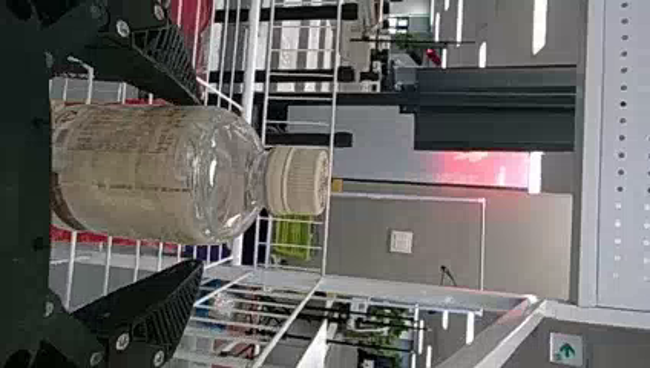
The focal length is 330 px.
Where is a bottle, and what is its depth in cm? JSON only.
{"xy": [154, 172], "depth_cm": 12.7}
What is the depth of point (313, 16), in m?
1.592
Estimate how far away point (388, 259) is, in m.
1.920
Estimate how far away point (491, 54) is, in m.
4.993
